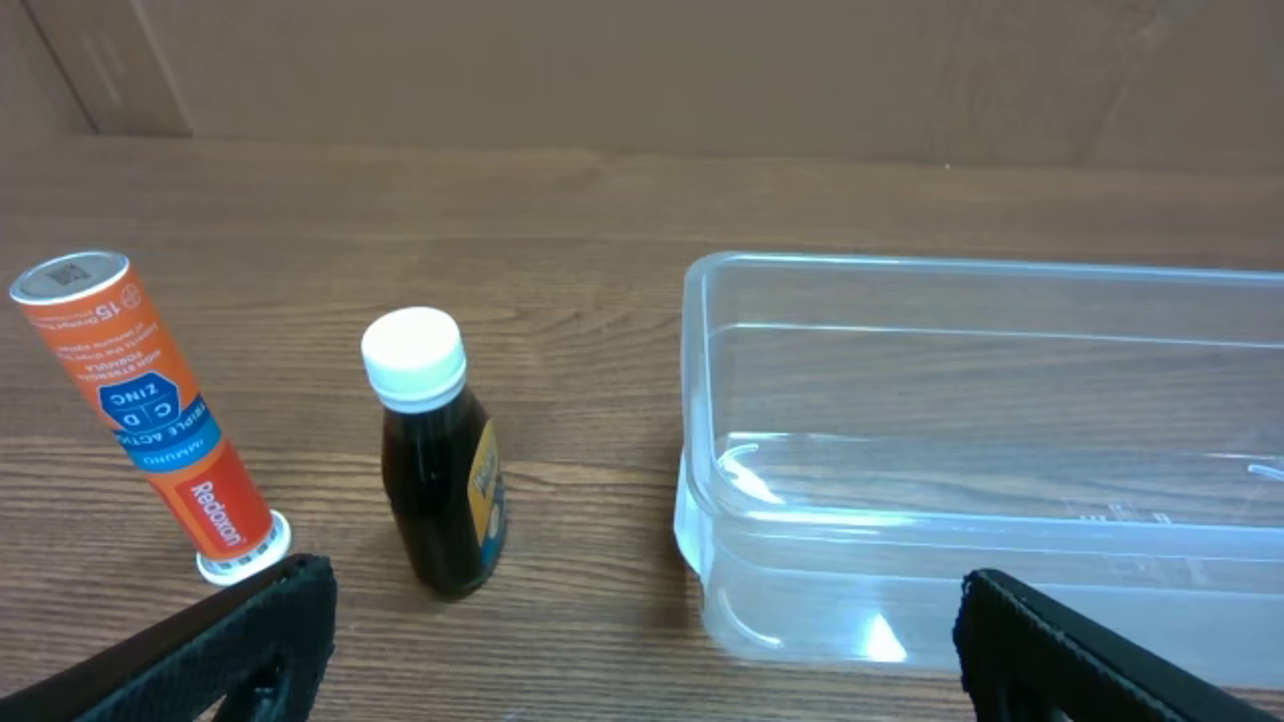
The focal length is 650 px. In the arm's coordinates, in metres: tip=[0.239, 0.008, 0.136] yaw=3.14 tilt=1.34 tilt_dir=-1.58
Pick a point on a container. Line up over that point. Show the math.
Container: pixel (959, 414)
Where the gripper would land: below the image
Gap right in the image ≈ 0.154 m
Gap up in the image ≈ 0.172 m
Image right, in the arm's axes = (cos(yaw), sin(yaw)) = (cos(3.14), sin(3.14)) = (-1.000, 0.002)
Image up, in the arm's axes = (-sin(yaw), cos(yaw)) = (-0.002, -1.000)
Move = gap right * image right + gap up * image up = 0.154 * (-1.000, 0.002) + 0.172 * (-0.002, -1.000) = (-0.154, -0.172) m
Goal = tip + move = (0.239, 0.008) + (-0.154, -0.172) = (0.085, -0.164) m
Length of the move = sqrt((-0.154)^2 + (-0.172)^2) = 0.231 m
Lined up already (within 0.02 m)? 0.231 >= 0.02, so no
